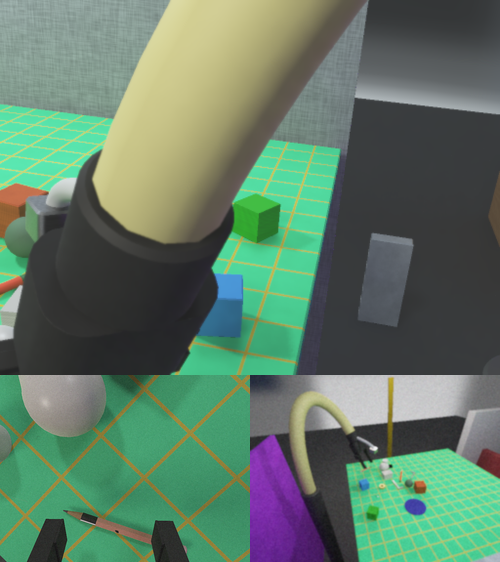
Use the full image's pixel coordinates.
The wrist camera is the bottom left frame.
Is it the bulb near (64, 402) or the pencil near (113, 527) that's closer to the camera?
The bulb.
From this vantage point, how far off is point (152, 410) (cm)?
13.1 cm.
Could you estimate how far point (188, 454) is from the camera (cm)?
13.3 cm.
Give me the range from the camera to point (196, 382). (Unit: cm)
12.8 cm.
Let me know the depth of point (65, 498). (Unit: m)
0.139 m.
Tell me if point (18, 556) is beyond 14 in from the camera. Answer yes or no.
No.
